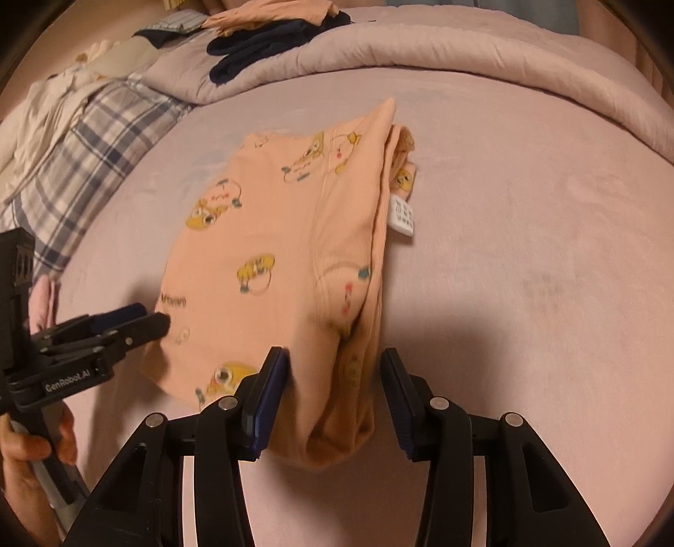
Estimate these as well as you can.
Operator: I'd like to know how much farther the point at (x=219, y=153) is than the point at (x=518, y=313) from where the camera is.
a: 275 mm
b: 170 mm
c: 724 mm
d: 446 mm
Robot: b
Operator: Identify the one closer to the camera: the white care label at (x=402, y=217) or the point at (x=495, y=163).
a: the point at (x=495, y=163)
b: the white care label at (x=402, y=217)
Robot: b
Operator: Distance of the point at (x=500, y=380) from the lens?
a: 161 mm
b: 63 mm
c: 101 mm
Robot: c
Operator: In terms of distance from the camera, by what margin does the point at (x=441, y=359) exceed the point at (x=326, y=369)?
a: 21 mm
b: 10 mm
c: 99 mm
d: 45 mm
Robot: a
Operator: what depth is the point at (x=354, y=248) at
a: 58 mm
b: 33 mm
c: 102 mm
Robot: c
